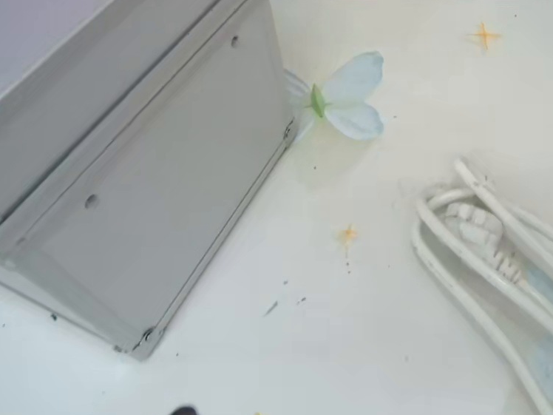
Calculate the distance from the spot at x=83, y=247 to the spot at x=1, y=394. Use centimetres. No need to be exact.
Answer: 12 centimetres
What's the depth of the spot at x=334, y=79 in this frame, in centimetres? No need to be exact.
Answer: 37 centimetres
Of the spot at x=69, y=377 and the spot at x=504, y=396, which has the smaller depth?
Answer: The spot at x=504, y=396
